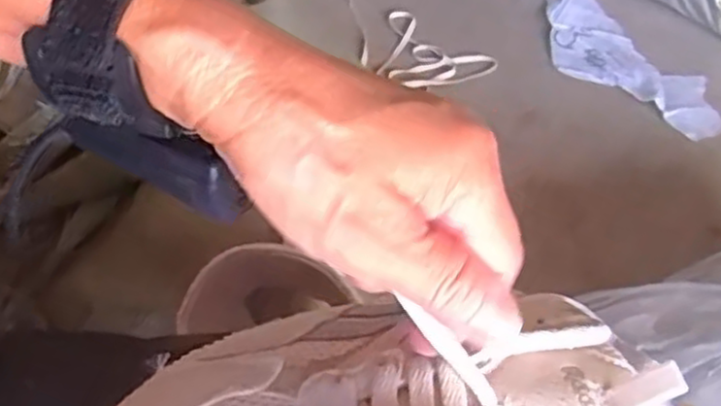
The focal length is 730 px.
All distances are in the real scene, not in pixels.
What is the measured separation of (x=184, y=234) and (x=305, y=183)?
1.305 feet

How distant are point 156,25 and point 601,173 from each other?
0.766m

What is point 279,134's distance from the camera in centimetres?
19.3

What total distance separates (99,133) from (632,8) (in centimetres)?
90.9

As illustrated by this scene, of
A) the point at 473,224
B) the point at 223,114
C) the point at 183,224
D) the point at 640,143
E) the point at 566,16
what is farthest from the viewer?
the point at 566,16

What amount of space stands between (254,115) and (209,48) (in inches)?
0.84

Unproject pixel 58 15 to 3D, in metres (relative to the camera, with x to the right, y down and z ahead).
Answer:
(-0.082, -0.051, 0.201)

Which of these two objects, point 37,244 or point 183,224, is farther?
point 37,244

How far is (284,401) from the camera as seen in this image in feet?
0.786

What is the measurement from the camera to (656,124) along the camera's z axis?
2.782 feet

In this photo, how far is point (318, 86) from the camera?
0.200 meters

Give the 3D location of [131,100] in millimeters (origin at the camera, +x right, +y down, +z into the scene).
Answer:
(-66, -30, 214)

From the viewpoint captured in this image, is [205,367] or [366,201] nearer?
[366,201]

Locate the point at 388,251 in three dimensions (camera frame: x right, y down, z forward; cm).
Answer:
(0.8, 1.3, 19.8)

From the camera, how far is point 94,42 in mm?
202

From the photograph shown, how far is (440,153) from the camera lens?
8.05 inches

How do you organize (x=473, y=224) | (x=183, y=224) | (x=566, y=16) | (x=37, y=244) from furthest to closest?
(x=566, y=16) > (x=37, y=244) > (x=183, y=224) > (x=473, y=224)

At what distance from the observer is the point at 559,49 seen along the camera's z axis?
3.131ft

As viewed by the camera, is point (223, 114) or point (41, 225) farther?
point (41, 225)

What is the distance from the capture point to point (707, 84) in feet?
2.905

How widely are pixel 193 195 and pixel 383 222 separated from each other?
0.091m

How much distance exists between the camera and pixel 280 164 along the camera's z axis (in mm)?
194
